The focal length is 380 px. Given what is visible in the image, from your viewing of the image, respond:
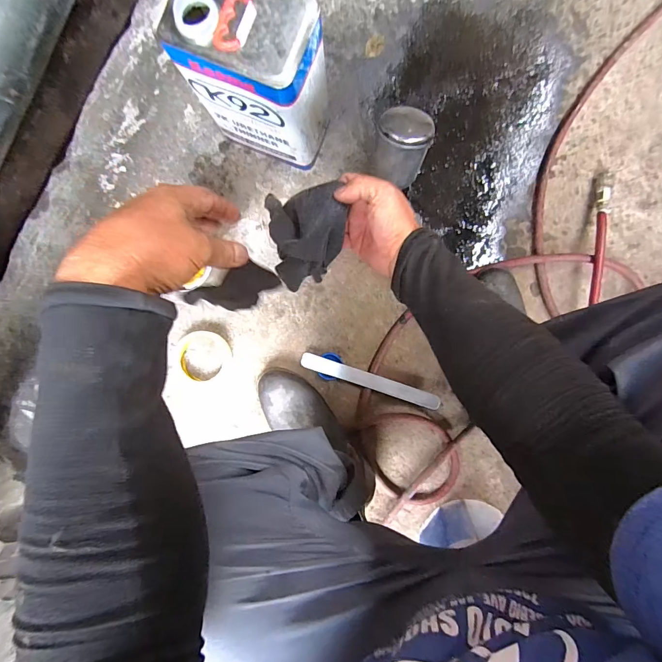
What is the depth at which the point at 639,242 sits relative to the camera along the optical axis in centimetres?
60.6

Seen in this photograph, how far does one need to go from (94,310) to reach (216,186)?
1.705 feet

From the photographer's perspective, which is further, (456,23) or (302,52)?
(456,23)

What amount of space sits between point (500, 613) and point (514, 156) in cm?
60.6

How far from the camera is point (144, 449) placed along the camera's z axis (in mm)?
209

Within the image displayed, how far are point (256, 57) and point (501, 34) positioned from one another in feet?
1.39

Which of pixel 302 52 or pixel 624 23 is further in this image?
pixel 624 23

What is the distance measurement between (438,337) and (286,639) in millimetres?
262

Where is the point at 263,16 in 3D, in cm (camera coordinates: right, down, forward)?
(-7.2, -33.5, 40.3)

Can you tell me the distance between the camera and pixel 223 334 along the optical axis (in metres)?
0.67

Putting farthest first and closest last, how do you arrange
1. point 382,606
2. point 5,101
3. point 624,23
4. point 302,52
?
1. point 624,23
2. point 302,52
3. point 382,606
4. point 5,101

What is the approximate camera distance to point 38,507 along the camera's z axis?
0.19 meters

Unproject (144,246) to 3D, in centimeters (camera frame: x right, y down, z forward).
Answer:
(-10.8, -4.9, 22.1)

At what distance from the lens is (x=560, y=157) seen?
60.3 cm

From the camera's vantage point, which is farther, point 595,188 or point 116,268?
point 595,188

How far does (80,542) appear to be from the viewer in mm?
188

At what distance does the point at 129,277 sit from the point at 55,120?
790 mm

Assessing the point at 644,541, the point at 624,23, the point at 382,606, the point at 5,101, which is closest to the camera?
the point at 644,541

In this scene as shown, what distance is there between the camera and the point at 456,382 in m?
0.33

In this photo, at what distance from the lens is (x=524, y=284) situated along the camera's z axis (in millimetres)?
631

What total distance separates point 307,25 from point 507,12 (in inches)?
15.43

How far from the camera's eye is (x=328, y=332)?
2.166ft

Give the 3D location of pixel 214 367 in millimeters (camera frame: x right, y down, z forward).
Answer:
(-204, 63, 668)
